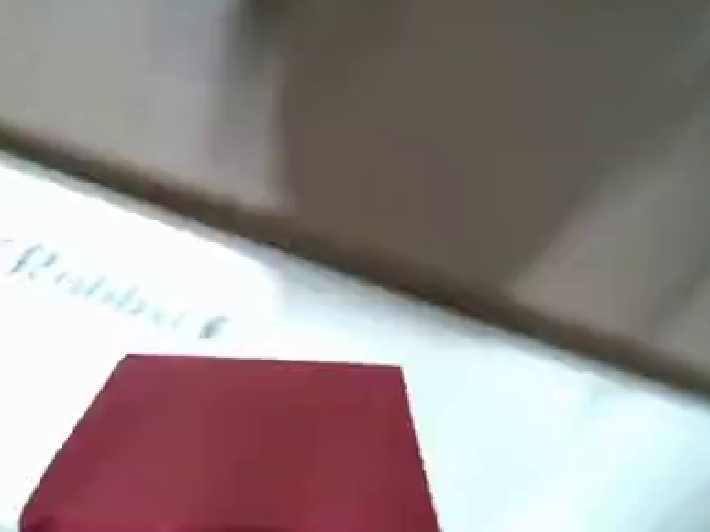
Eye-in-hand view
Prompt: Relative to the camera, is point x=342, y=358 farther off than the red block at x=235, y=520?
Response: Yes.

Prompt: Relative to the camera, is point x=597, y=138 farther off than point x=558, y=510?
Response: No.

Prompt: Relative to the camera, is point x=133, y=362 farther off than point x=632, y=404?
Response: No.

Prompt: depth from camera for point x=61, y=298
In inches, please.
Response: 9.0 in.

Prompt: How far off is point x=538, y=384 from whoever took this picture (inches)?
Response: 8.9 in.

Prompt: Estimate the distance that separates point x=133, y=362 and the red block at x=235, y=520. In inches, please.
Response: 2.3 in.

